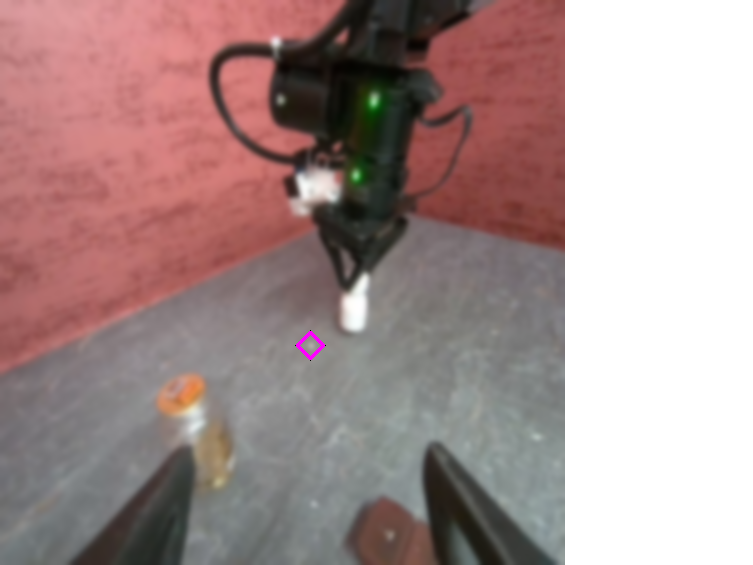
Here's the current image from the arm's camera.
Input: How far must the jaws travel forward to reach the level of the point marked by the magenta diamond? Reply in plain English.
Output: Still 28.0 centimeters.
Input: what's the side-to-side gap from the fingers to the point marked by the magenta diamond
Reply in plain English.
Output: Approximately 0.7 centimeters to the right.
